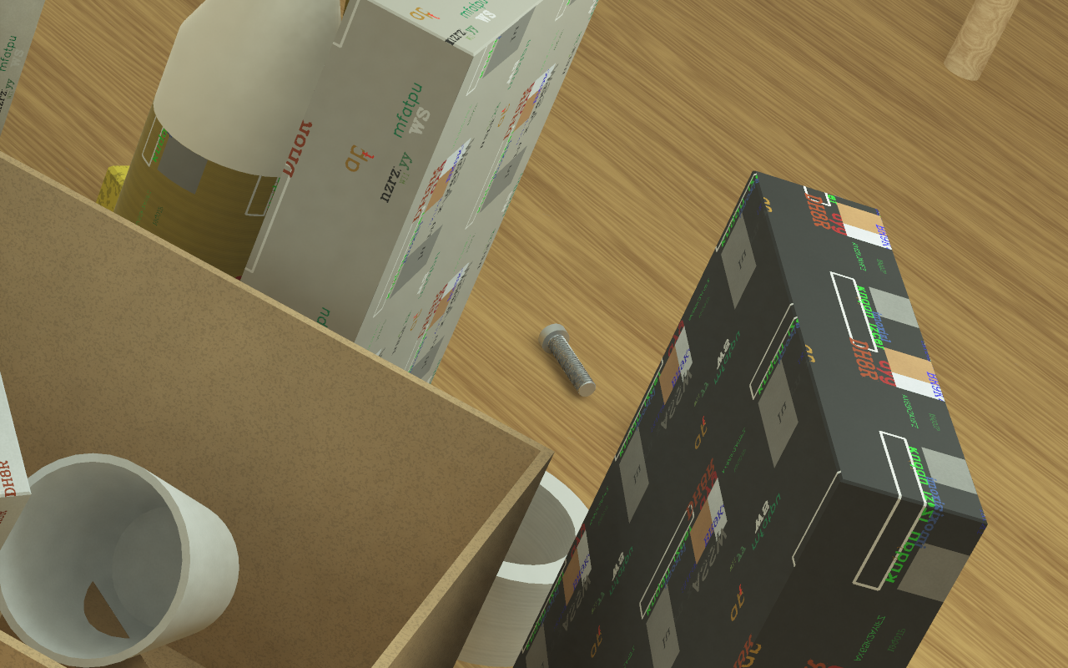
Next, the distance between the cup located at (116,552) and the bolt located at (566,357). Use centimeters.
Answer:
44 cm
Which of the bolt located at (566,357) and the cup located at (116,552) is at the greater distance from the camera?
Answer:
the bolt
What is the distance between the surface at (345,586) and the surface at (75,644), measured point to point? Use centimeters.
Answer:
15 cm
Estimate the distance between the camera and the surface at (964,234). Use centimeters.
Answer:
184 cm
